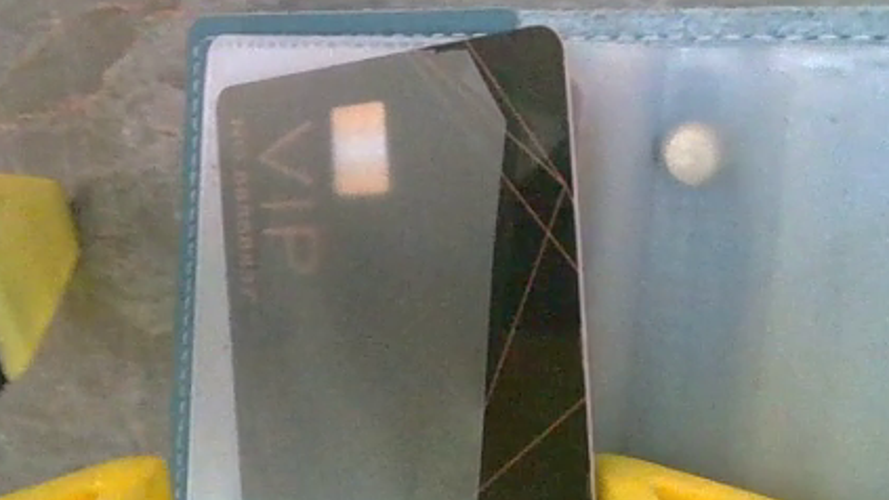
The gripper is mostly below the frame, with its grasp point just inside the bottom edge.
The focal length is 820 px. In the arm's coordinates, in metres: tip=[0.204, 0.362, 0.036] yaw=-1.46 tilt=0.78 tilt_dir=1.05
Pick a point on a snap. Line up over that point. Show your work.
Snap: at (694, 152)
Going straight down, the gripper lands at: (429, 466)
Error right in the picture ≈ 0.029 m
Error up in the picture ≈ 0.039 m
Picture right, in the arm's axes = (cos(yaw), sin(yaw)) = (cos(-1.46), sin(-1.46)) = (0.111, -0.994)
Picture up, in the arm's axes = (-sin(yaw), cos(yaw)) = (0.994, 0.111)
Move = error right × picture right + error up × picture up = 0.029 × (0.111, -0.994) + 0.039 × (0.994, 0.111) = (0.042, -0.024) m
Goal = tip + move = (0.204, 0.362) + (0.042, -0.024) = (0.246, 0.338) m
Length of the move = √(0.042² + (-0.024)²) = 0.048 m
Lined up already (within 0.02 m)? 0.048 ≥ 0.02, so no
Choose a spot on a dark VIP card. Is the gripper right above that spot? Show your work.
Dark VIP card: at (385, 360)
Going straight down, the gripper lands at: (429, 466)
Error right in the picture ≈ -0.007 m
Error up in the picture ≈ 0.012 m
Picture right, in the arm's axes = (cos(yaw), sin(yaw)) = (cos(-1.46), sin(-1.46)) = (0.111, -0.994)
Picture up, in the arm's axes = (-sin(yaw), cos(yaw)) = (0.994, 0.111)
Move = error right × picture right + error up × picture up = -0.007 × (0.111, -0.994) + 0.012 × (0.994, 0.111) = (0.011, 0.008) m
Goal = tip + move = (0.204, 0.362) + (0.011, 0.008) = (0.215, 0.370) m
Length of the move = √(0.011² + 0.008²) = 0.014 m
Lined up (within 0.02 m)? 0.014 < 0.02, so yes
